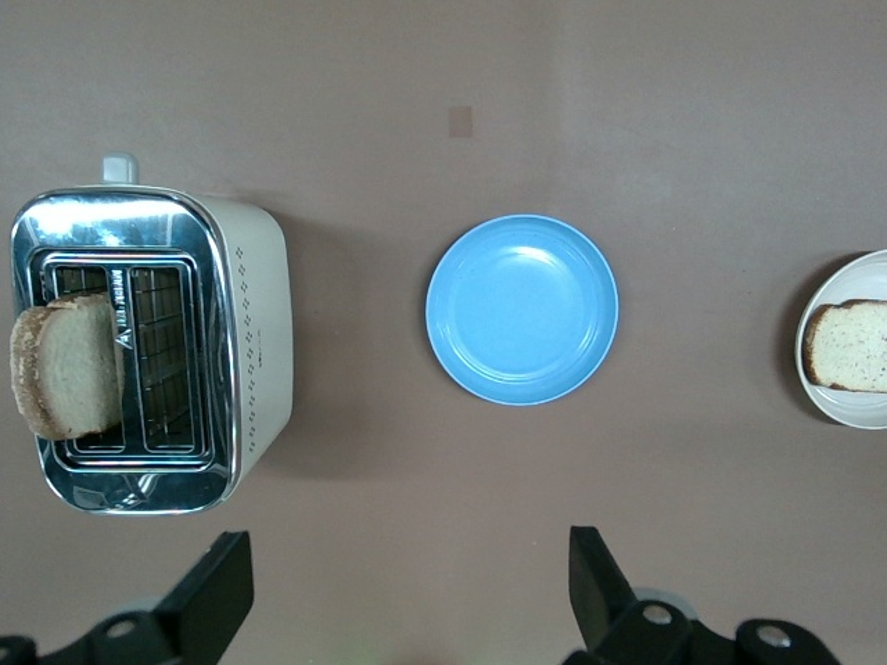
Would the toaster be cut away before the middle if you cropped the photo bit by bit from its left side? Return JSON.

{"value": "yes"}

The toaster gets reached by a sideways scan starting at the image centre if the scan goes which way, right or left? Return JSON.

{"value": "left"}

